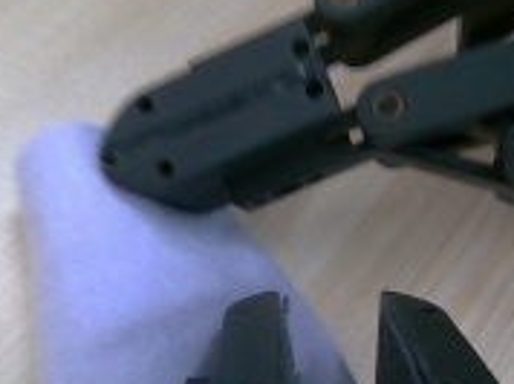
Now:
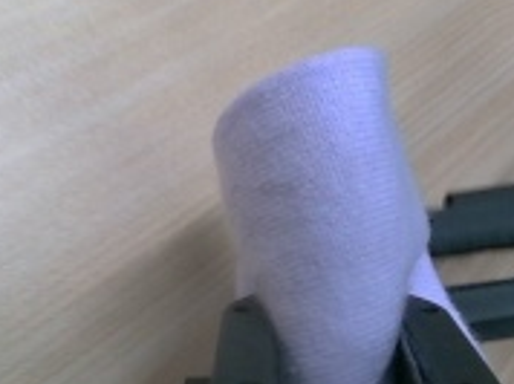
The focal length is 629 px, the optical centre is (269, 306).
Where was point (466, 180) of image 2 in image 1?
hidden
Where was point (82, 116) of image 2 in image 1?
out of view
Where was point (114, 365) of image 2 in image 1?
out of view
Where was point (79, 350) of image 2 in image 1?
out of view
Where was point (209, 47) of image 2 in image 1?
out of view
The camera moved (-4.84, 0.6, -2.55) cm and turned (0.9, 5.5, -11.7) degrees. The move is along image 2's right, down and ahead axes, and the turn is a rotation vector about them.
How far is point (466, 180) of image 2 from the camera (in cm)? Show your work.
Same point in image 1: hidden, so can't triangulate
Depth ~ 19.2 cm
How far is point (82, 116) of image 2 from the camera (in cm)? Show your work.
Same point in image 1: out of view, so can't triangulate
Depth ~ 12.6 cm
